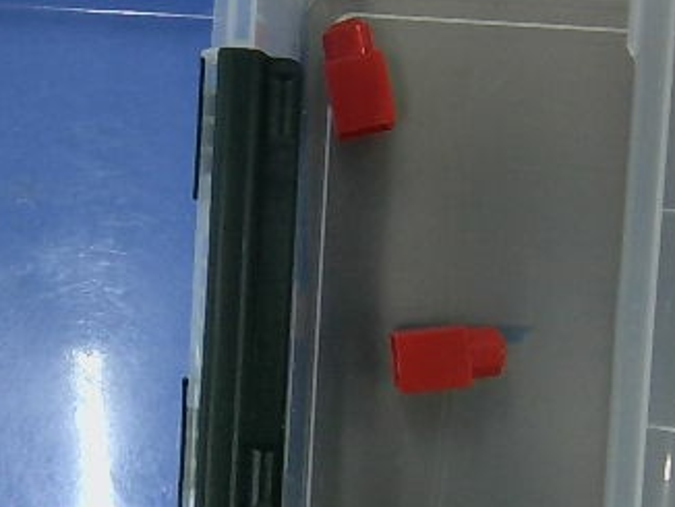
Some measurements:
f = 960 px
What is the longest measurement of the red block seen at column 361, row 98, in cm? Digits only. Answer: 6.0
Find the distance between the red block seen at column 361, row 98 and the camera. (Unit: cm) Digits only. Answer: 48.9
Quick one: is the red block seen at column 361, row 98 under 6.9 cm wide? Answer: yep
